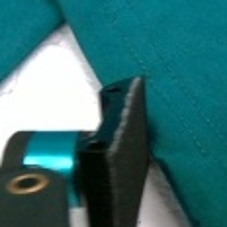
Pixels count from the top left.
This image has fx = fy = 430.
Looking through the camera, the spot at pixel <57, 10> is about 133 mm away.
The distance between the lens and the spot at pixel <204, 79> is 114 mm.
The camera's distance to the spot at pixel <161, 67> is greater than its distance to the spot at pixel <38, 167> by 44 mm.
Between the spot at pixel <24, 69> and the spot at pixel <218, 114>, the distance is 57 mm.
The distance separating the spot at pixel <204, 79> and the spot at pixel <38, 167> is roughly 58 mm.
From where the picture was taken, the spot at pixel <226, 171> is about 100 mm away.
